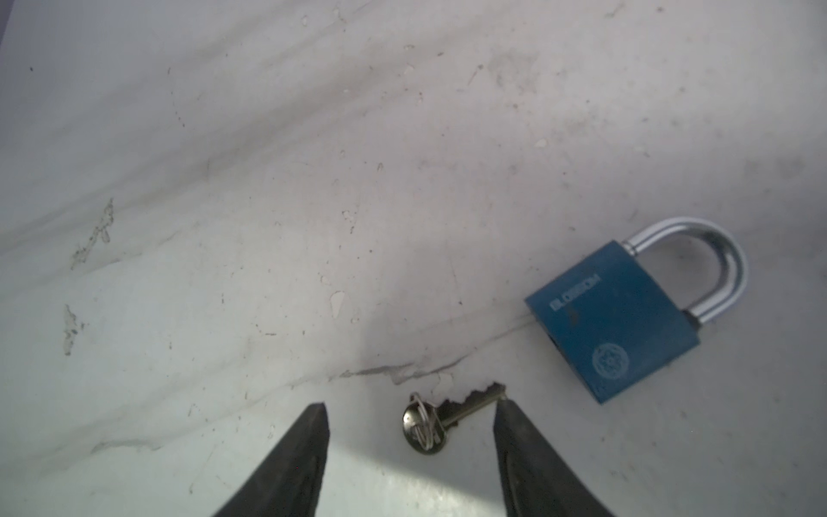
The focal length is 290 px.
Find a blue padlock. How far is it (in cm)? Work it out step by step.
Pixel: (616, 325)
Edge pixels: (562, 354), (733, 238)
Span in the image = √((733 - 562)² + (354 - 238)²) = 207 px
True span ≈ 6.4 cm
Distance from the camera = focal length · true span / span in the image = 290 · 6.4 / 207 = 9.0 cm
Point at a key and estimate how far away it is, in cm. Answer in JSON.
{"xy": [429, 421], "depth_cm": 11.4}
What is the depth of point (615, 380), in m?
0.09
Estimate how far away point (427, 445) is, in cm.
11.3
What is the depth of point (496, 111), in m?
0.12
